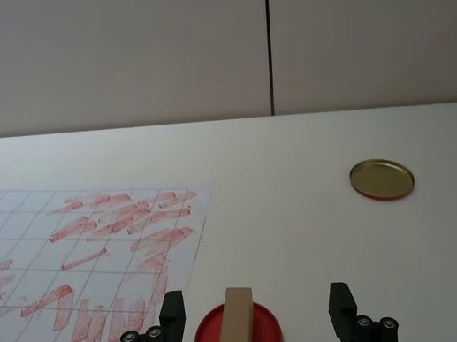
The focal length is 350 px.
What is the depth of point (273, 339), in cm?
26.4
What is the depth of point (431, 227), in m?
0.336
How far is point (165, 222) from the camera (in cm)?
37.0
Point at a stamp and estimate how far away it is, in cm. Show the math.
Location: (237, 327)
Opposite edges: (221, 327), (252, 328)
Apparent span = sqrt((252 - 221)**2 + (328 - 327)**2) = 31 px
Real span ~ 2.1 cm
Depth = focal length * real span / apparent span = 350 * 2.1 / 31 = 23.7 cm
